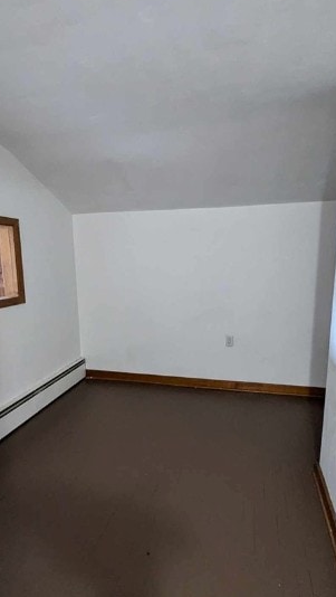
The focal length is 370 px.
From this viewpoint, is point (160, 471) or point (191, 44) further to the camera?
point (160, 471)

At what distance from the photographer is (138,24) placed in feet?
5.02

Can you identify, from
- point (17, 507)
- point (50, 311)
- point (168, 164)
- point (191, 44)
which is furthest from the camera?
point (50, 311)

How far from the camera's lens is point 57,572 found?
153cm

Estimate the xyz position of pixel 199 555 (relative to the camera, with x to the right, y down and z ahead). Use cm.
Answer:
(14, 117, 164)

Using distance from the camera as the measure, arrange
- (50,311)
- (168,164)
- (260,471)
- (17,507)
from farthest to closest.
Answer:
(50,311)
(168,164)
(260,471)
(17,507)

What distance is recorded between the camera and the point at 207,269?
3535 mm

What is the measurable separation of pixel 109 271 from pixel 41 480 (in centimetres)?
213

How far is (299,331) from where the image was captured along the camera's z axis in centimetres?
339

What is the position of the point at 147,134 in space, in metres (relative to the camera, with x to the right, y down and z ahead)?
(-0.13, -1.03, 2.47)

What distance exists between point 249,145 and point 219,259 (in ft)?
3.73

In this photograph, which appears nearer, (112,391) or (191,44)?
(191,44)

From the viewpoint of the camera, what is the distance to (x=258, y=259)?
134 inches

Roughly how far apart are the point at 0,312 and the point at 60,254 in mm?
1044

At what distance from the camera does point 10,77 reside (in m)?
1.87

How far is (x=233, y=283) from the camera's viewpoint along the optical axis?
3490mm

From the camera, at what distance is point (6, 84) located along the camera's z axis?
192 centimetres

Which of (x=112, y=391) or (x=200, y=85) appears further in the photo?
(x=112, y=391)

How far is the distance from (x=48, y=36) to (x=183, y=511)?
7.52 feet

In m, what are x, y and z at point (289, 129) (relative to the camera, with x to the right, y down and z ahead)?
(0.73, -1.01, 2.38)

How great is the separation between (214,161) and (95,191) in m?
1.12

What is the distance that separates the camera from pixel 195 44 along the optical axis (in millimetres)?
1648

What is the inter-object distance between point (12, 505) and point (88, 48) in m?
2.28
